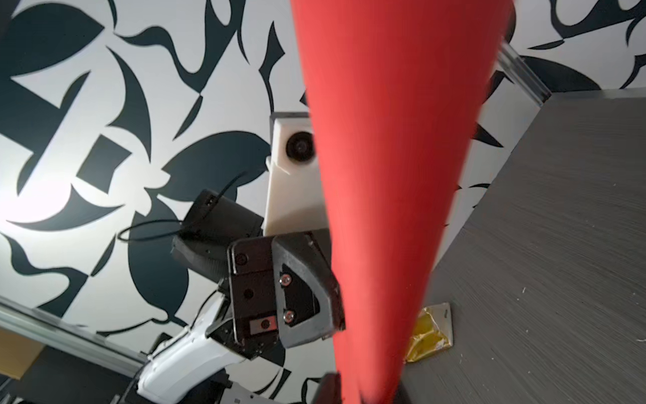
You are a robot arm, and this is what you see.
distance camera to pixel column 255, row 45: 68.9 cm.
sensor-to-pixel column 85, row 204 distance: 73.0 cm.
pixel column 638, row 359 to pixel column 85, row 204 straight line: 92.9 cm.
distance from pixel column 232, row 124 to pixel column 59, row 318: 51.6 cm.
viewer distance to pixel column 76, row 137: 69.9 cm.
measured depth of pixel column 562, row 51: 60.1 cm.
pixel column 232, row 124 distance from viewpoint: 72.1 cm.
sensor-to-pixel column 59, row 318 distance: 77.8 cm.
